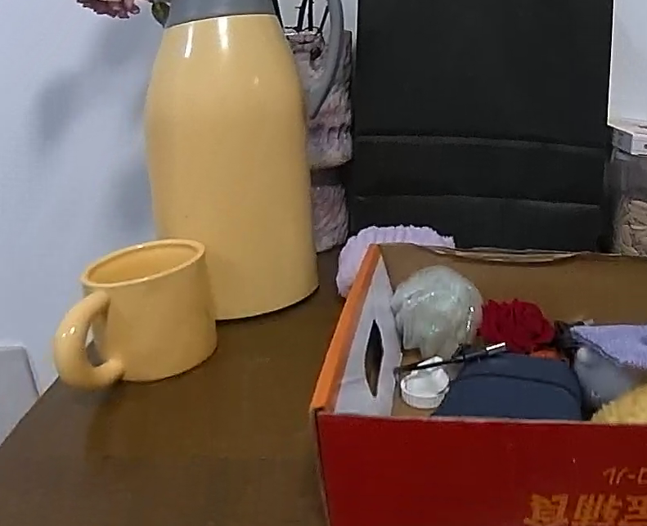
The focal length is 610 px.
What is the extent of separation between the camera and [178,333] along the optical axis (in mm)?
419

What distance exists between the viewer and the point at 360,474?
0.232 meters

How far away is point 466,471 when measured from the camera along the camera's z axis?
223 millimetres

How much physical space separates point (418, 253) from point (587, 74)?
0.287 m

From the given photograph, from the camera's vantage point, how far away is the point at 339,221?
25.89 inches

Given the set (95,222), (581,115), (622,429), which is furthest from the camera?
(95,222)

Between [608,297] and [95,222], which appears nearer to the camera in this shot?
[608,297]

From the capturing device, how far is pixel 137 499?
29.8 cm

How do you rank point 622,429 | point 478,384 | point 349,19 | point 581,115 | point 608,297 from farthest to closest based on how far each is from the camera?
point 349,19 → point 581,115 → point 608,297 → point 478,384 → point 622,429

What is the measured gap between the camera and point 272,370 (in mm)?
418

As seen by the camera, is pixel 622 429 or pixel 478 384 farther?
pixel 478 384

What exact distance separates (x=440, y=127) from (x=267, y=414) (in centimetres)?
36.0

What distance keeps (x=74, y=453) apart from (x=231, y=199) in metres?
0.224

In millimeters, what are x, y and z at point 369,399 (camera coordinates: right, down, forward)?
(23, 70, 304)

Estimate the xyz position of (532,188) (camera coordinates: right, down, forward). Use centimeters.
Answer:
(20.6, -8.2, 59.2)

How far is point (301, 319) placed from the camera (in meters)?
0.495

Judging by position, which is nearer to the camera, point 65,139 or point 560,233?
point 560,233

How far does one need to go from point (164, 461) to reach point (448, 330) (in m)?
0.196

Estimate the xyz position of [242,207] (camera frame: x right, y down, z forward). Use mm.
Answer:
(-64, -45, 480)

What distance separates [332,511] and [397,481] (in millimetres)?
35

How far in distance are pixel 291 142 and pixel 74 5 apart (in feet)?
1.524

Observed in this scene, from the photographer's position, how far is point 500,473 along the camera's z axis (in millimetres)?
220

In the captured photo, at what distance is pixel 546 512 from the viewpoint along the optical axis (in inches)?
8.80
